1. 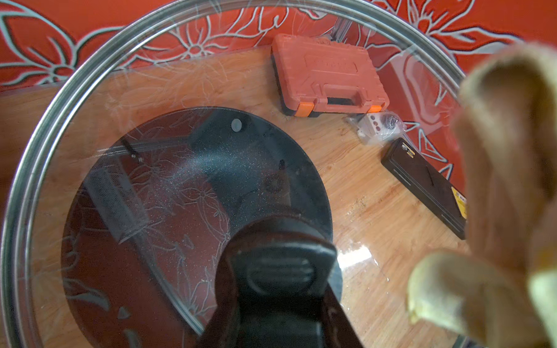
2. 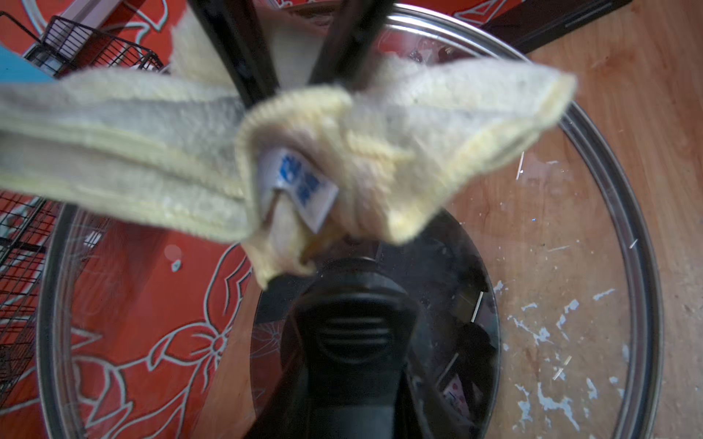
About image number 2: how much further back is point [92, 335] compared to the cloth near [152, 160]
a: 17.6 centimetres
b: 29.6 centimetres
b
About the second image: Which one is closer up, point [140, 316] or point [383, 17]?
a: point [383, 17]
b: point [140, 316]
a
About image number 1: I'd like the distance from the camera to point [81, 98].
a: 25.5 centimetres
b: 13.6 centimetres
b
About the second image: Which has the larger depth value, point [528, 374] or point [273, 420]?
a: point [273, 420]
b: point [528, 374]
b
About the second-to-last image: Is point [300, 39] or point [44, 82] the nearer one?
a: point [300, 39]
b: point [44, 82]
b
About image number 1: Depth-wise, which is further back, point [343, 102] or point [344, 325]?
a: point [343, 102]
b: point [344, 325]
a
